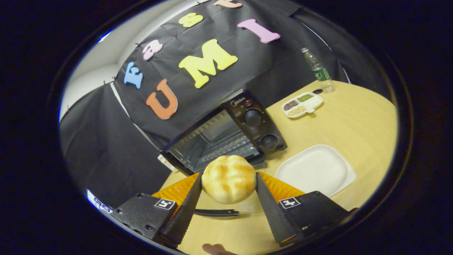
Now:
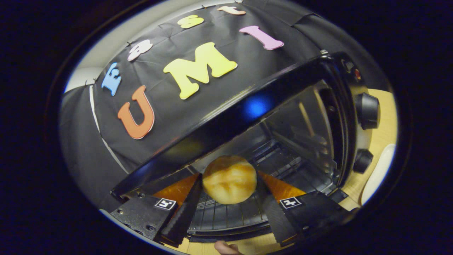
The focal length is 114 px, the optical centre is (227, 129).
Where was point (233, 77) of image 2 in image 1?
[235, 69]
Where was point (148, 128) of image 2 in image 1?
[173, 110]
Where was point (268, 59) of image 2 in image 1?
[264, 52]
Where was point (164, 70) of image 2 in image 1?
[179, 66]
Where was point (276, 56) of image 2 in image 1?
[272, 48]
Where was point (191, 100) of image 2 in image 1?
[204, 88]
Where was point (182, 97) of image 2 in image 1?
[196, 86]
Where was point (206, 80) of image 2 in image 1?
[214, 73]
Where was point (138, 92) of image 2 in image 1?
[161, 84]
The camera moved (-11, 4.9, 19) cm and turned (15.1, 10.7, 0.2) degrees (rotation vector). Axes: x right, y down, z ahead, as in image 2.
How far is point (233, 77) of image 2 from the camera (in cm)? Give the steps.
Match in image 1: (235, 69)
Lens distortion: too large to triangulate
Depth ≈ 52.1 cm
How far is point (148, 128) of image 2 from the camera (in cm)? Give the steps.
Match in image 1: (173, 110)
Lens distortion: too large to triangulate
Depth ≈ 56.4 cm
